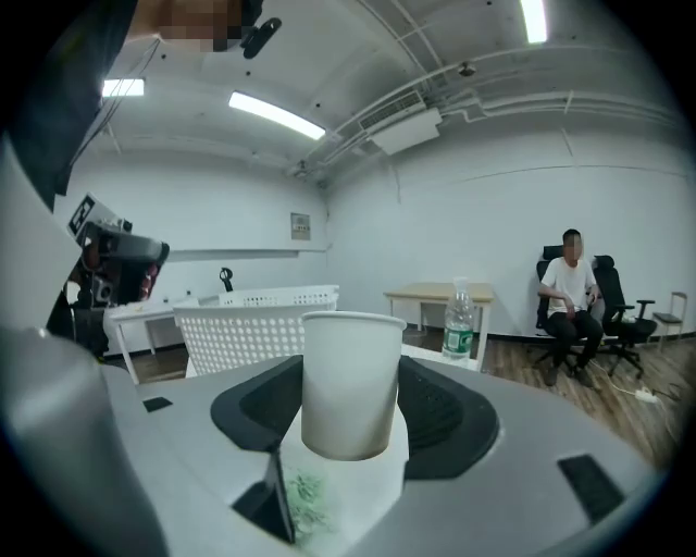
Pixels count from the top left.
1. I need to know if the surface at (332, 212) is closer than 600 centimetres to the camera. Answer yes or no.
Yes
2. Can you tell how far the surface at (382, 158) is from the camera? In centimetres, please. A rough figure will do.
257 centimetres
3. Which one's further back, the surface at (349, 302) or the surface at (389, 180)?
The surface at (349, 302)
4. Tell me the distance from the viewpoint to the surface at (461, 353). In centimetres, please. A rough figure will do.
31 centimetres
